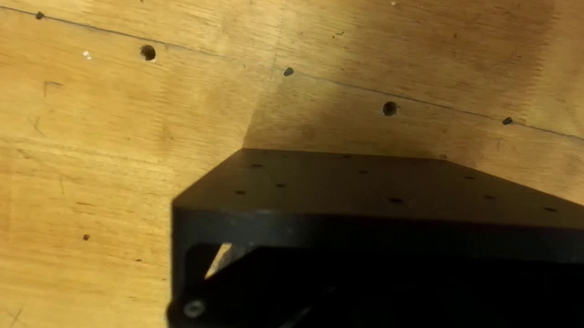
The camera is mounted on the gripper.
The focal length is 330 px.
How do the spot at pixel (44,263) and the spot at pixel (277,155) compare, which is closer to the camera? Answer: The spot at pixel (277,155) is closer to the camera.
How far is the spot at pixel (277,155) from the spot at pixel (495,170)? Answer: That's roughly 15 cm.
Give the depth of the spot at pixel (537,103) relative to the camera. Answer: Approximately 22 cm.
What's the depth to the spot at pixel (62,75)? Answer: I'd estimate 22 cm.
